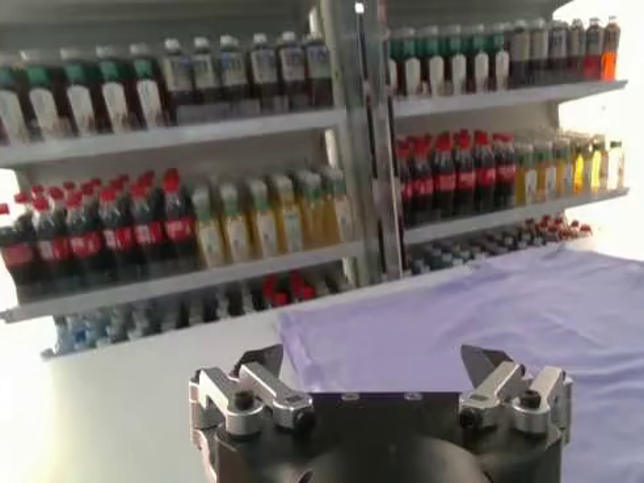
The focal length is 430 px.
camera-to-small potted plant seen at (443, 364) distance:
can't see any small potted plant
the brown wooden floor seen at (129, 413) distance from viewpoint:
not in the image
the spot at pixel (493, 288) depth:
520 millimeters
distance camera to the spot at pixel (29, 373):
463 millimeters
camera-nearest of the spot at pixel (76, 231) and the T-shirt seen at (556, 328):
the T-shirt seen at (556, 328)
